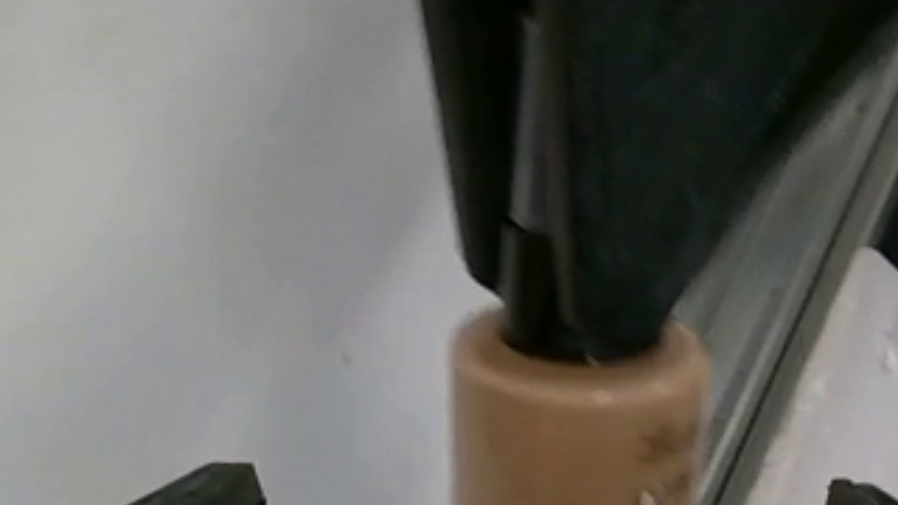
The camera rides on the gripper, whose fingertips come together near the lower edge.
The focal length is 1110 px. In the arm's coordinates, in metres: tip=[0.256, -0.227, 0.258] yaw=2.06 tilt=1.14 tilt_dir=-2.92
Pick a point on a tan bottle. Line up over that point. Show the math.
Tan bottle: pixel (573, 453)
Spot straight below the gripper: (528, 501)
Offset right in the image ≈ 0.003 m
Offset up in the image ≈ 0.006 m
Image right, in the arm's axes = (cos(yaw), sin(yaw)) = (cos(2.06), sin(2.06)) = (-0.470, 0.883)
Image up, in the arm's axes = (-sin(yaw), cos(yaw)) = (-0.883, -0.470)
Move = offset right * image right + offset up * image up = 0.003 * (-0.470, 0.883) + 0.006 * (-0.883, -0.470) = (-0.007, 0.000) m
Goal = tip + move = (0.256, -0.227) + (-0.007, 0.000) = (0.249, -0.227) m
Length of the move = sqrt((-0.007)^2 + 0.000^2) = 0.007 m
Lined up already (within 0.02 m)? 0.007 < 0.02, so yes
